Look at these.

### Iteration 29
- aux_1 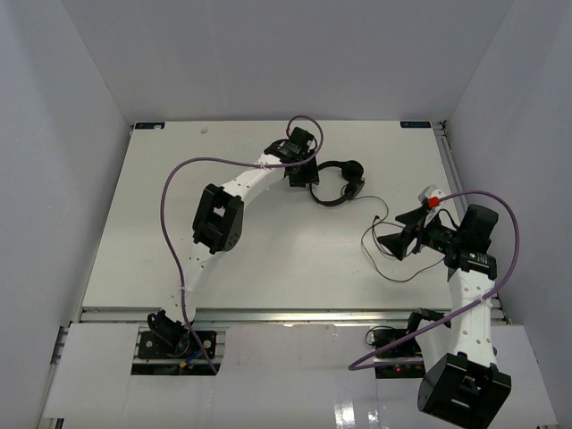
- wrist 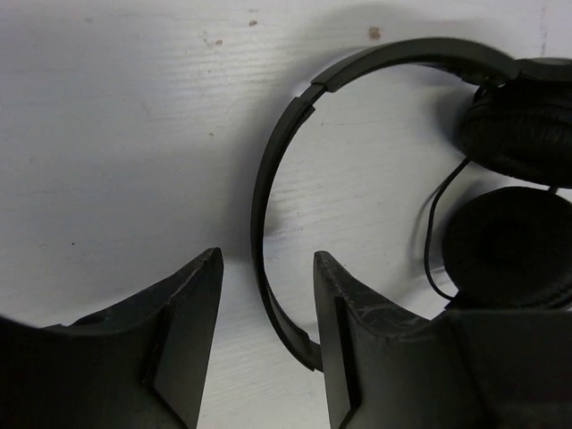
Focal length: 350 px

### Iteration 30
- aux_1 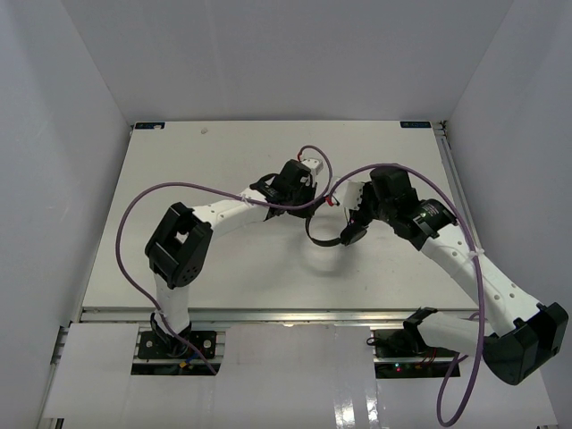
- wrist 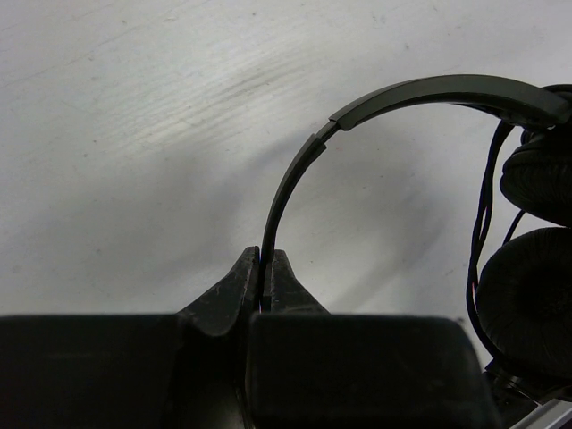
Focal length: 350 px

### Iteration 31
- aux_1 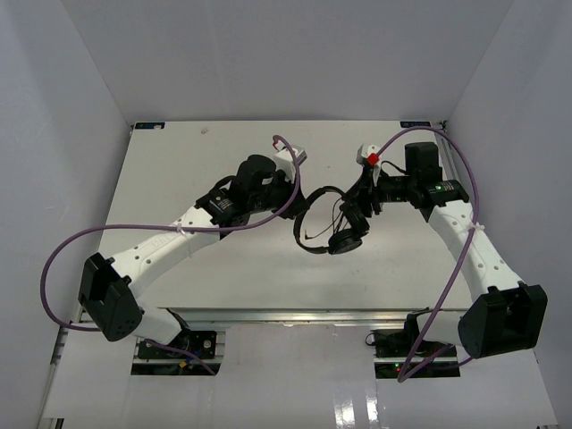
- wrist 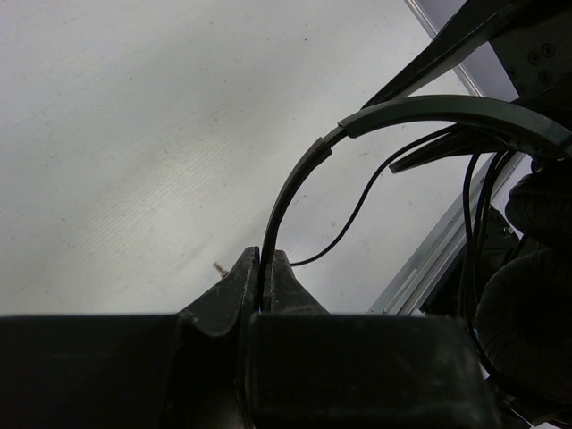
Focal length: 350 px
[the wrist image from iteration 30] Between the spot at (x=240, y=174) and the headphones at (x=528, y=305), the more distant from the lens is the spot at (x=240, y=174).
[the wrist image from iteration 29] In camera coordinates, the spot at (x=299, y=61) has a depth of 14.5 cm.
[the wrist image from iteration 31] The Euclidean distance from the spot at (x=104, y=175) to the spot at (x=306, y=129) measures 22.9 cm.
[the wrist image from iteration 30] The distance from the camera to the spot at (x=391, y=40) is 21.5 cm.
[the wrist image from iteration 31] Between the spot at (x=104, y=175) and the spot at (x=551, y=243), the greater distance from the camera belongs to the spot at (x=104, y=175).
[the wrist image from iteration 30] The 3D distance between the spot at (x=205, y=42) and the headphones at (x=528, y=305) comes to 20.5 cm.
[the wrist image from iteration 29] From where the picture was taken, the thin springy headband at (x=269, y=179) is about 14.6 cm away.
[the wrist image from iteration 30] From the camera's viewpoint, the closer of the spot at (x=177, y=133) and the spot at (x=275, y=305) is the spot at (x=275, y=305).
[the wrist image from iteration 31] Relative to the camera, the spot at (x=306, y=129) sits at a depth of 42.3 cm.
